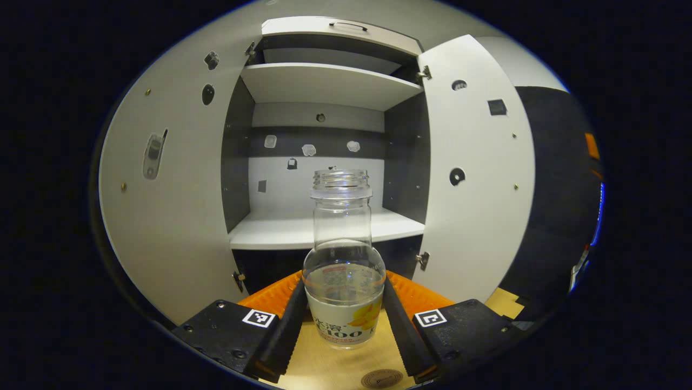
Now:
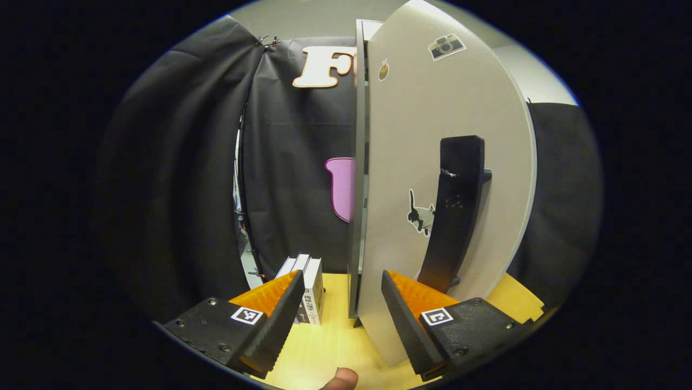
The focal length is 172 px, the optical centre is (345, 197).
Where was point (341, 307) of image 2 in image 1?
hidden
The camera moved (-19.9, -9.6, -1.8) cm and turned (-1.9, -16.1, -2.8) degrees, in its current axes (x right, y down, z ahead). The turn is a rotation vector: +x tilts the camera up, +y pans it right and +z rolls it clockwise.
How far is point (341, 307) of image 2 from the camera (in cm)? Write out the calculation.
Same point in image 1: hidden, so can't triangulate
Depth ≈ 51.8 cm
